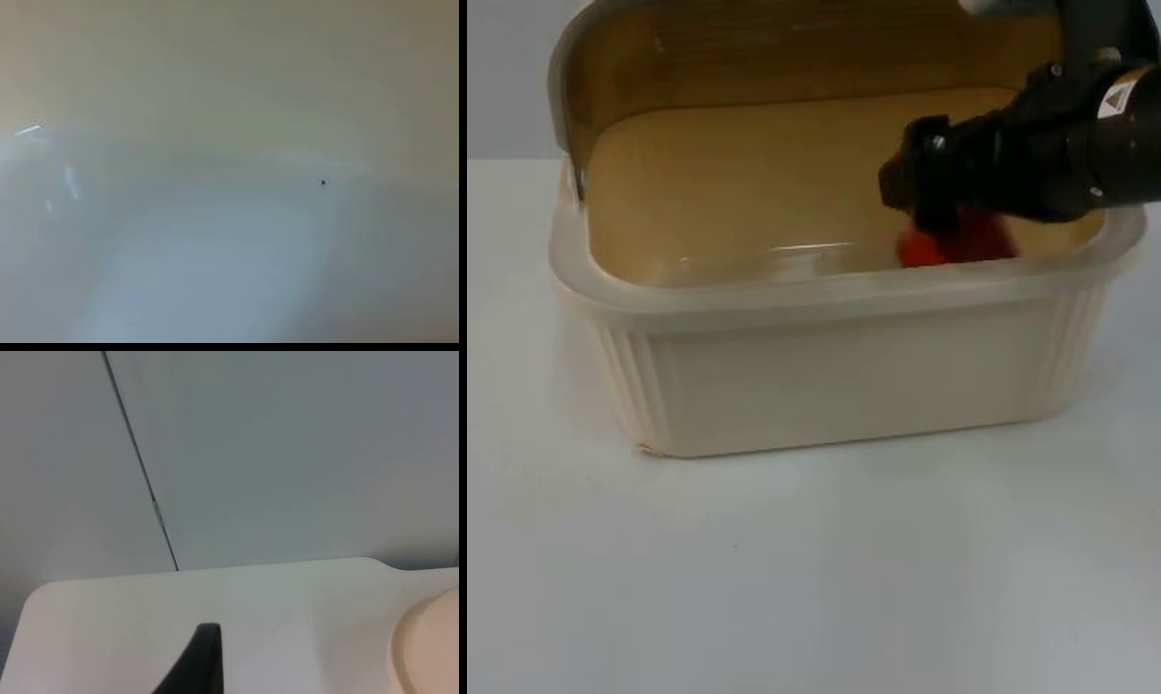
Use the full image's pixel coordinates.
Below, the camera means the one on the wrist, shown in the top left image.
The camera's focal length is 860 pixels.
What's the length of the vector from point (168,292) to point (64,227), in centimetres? 5.7
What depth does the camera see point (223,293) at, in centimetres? 31.3
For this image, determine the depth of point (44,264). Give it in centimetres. 33.5
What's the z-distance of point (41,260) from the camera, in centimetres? 33.6
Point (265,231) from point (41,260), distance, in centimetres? 8.8
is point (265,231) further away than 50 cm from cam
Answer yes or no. No.
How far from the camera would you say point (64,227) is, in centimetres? 34.5
